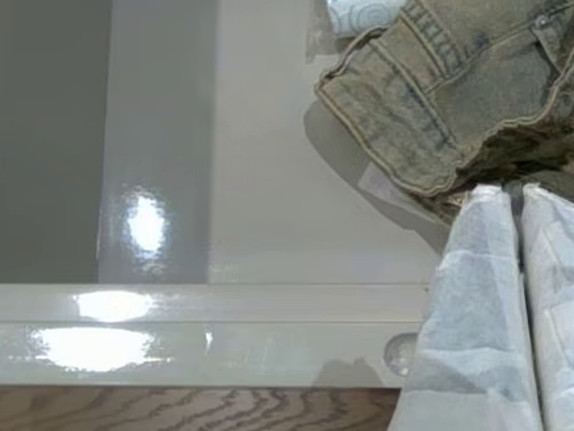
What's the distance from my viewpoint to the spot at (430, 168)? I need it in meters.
0.44 meters
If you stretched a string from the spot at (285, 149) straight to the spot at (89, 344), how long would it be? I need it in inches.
9 inches
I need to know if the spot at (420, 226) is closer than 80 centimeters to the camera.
Yes
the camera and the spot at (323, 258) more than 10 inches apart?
Yes
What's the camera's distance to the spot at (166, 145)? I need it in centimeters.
51 centimeters
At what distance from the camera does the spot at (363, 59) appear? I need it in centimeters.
44 centimeters
